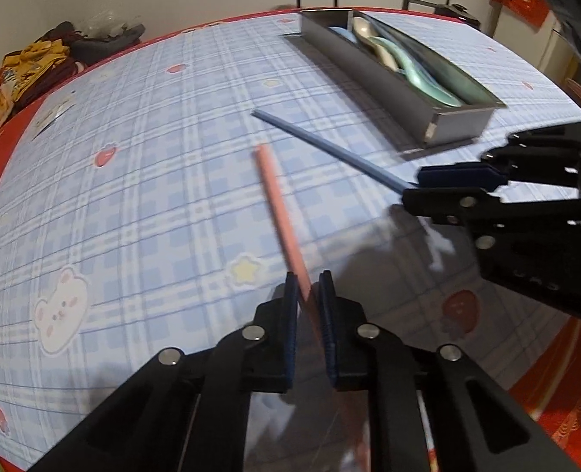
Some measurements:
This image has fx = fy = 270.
the bench seen at (140, 180) depth from viewpoint	17.4 cm.
more remote of the pink chopstick seen at (277, 206) and the point at (408, 25)	The point at (408, 25).
greater camera distance (the point at (143, 337), the point at (492, 215))	The point at (143, 337).
range the pink chopstick seen at (277, 206) to the point at (408, 25)	49.4 cm.
viewer distance to the point at (308, 45)	28.4 cm.
farther object (the point at (173, 80) | the point at (384, 263))	The point at (173, 80).
estimated 3D distance, the point at (143, 337) to the bench seen at (140, 180)	11.4 cm.
